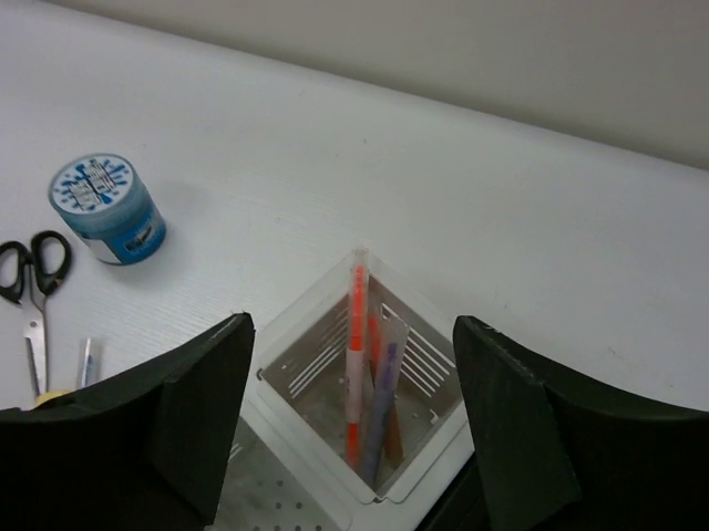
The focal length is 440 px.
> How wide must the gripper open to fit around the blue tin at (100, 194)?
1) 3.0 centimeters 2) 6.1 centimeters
2
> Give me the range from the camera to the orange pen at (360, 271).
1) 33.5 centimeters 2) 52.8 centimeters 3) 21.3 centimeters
3
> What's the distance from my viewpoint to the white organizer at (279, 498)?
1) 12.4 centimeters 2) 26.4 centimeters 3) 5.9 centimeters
2
